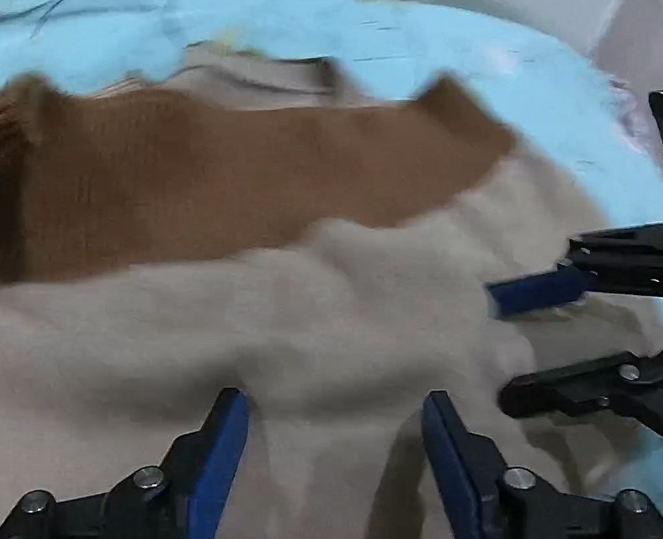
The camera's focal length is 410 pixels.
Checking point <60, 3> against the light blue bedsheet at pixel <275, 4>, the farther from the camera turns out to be the light blue bedsheet at pixel <275, 4>.
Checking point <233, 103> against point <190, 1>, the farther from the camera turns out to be point <190, 1>.
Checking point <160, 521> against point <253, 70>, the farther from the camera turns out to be point <253, 70>.
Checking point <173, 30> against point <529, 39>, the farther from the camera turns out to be point <529, 39>.
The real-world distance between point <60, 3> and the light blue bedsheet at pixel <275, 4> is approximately 0.184 metres.
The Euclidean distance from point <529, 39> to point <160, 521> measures 0.736 metres.
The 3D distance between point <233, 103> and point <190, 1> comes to 0.130 metres.
